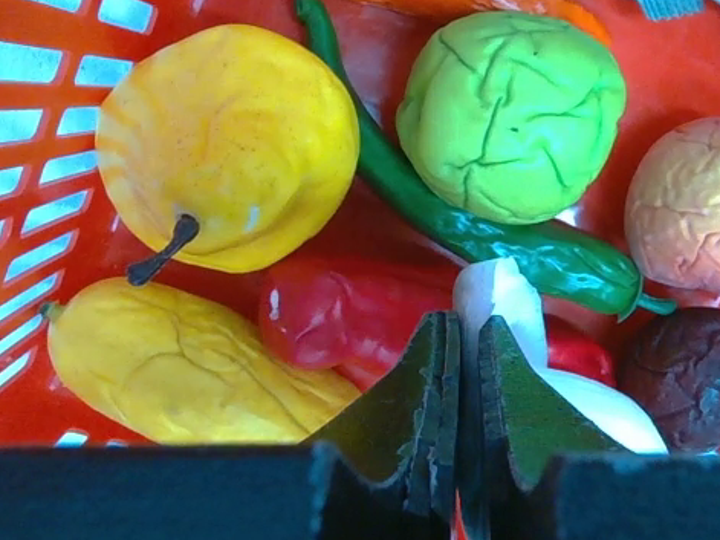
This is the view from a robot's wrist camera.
distance camera to the surface at 540,0 (inches) = 8.2
true distance the surface at 681,138 to the surface at 0,133 (inches) = 7.9
sensor-to-surface at 324,260 distance (inches) = 8.3
estimated 3D distance, the surface at 46,283 to the surface at 2,58 (inches) = 3.6
distance from camera to the surface at 271,120 (inches) = 6.7
dist the surface at 271,120 to the surface at 540,0 (inches) = 4.1
lens-to-surface at 2,58 distance (inches) = 5.5
the surface at 46,283 vs the surface at 0,133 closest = surface at 0,133
